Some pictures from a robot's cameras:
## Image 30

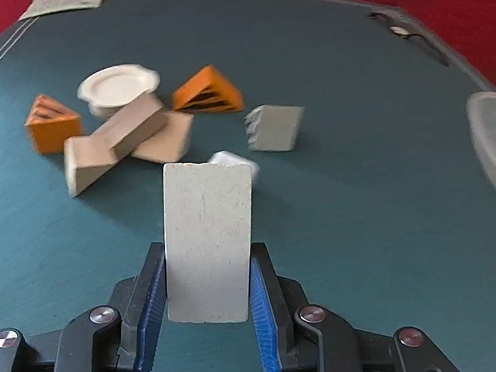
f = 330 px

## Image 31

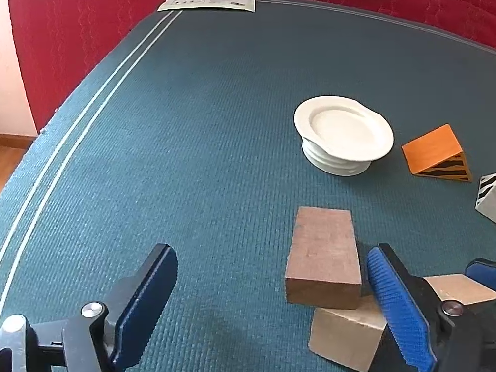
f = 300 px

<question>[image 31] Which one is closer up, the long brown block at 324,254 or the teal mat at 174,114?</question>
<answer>long brown block</answer>
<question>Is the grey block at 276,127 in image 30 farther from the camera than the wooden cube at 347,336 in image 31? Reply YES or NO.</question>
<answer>YES</answer>
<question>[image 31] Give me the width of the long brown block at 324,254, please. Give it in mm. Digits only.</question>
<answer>28</answer>
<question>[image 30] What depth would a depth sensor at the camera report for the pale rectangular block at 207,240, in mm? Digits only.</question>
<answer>110</answer>
